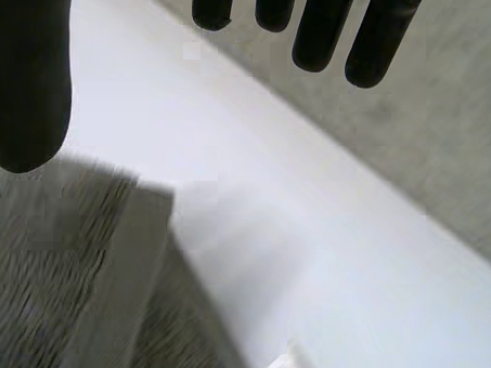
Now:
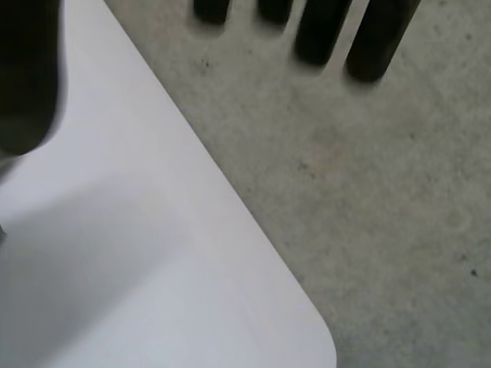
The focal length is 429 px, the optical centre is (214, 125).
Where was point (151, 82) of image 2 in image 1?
[329, 144]
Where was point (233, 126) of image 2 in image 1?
[438, 168]
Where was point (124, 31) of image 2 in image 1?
[281, 100]
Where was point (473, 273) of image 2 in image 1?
out of view
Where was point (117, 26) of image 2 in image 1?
[273, 96]
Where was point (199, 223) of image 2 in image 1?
[463, 295]
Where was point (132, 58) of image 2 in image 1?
[302, 125]
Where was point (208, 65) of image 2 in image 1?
[387, 109]
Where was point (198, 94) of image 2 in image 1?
[384, 143]
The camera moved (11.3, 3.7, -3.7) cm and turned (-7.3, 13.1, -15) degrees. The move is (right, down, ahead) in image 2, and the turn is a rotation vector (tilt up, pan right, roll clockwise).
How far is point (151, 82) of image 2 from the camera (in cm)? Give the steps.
Match in image 1: (329, 144)
Lens distortion: small
Without the rotation = (329, 144) rotated by (7.3, -13.1, 15) degrees = (228, 106)
Parallax in x = 228 - 151 = 77 px
Pixels from centre = 228 - 214 = 14 px
Depth = (focal length · move right - pixels from centre · move ahead) / parallax = (429 · 11.3 - 14 · (-3.7)) / 77 = (4847.7 - (-51.8)) / 77 = 4899.5 / 77 = 63.6 cm
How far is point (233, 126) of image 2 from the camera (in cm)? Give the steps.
Match in image 1: (438, 168)
Lens distortion: small
Without the rotation = (438, 168) rotated by (7.3, -13.1, 15) degrees = (314, 151)
Parallax in x = 314 - 233 = 81 px
Pixels from centre = 314 - 214 = 100 px
Depth = (focal length · move right - pixels from centre · move ahead) / parallax = (429 · 11.3 - 100 · (-3.7)) / 81 = (4847.7 - (-370)) / 81 = 5217.7 / 81 = 64.4 cm
